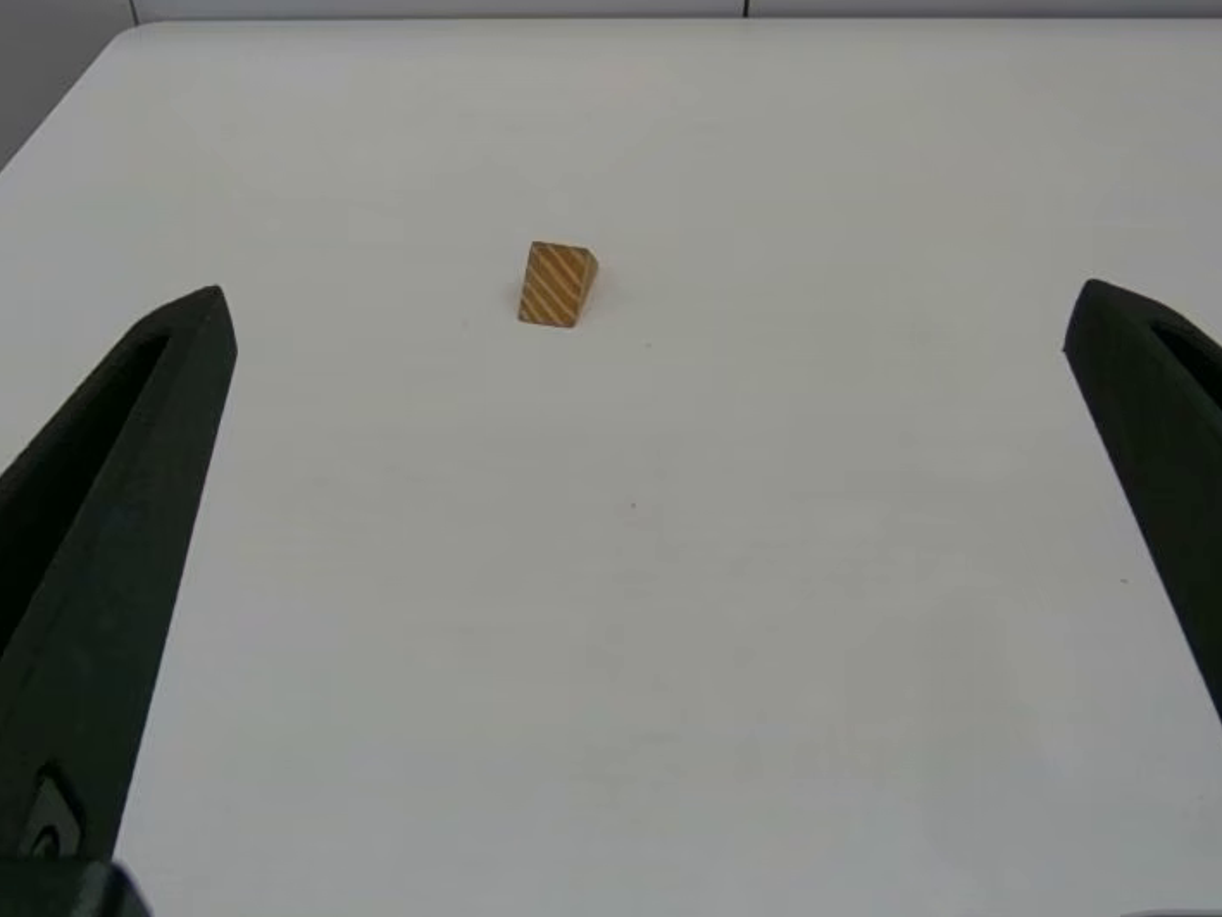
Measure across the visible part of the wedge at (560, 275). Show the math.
Real span ≈ 3.6 cm
Edge pixels: (550, 326), (567, 243)
Span in the image = √((567 - 550)² + (326 - 243)²) = 85 px
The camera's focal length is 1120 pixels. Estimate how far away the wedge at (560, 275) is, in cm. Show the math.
Depth = focal length · real span / span in the image = 1120 · 3.6 / 85 = 47.4 cm
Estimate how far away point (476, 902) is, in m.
0.281
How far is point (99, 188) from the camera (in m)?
0.555
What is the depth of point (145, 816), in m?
0.298
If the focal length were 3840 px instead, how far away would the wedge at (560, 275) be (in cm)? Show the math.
Depth = focal length · real span / span in the image = 3840 · 3.6 / 85 = 162.6 cm
